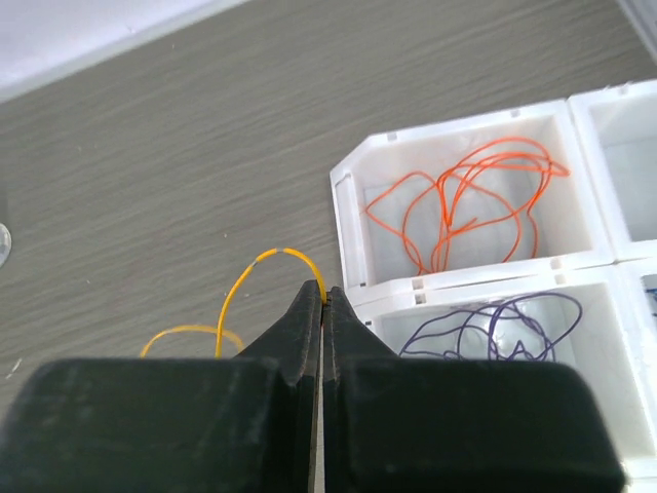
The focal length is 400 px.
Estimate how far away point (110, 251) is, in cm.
41.2
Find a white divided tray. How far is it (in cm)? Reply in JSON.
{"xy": [380, 271], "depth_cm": 35.2}
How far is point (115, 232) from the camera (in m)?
0.417
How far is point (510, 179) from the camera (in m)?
0.344
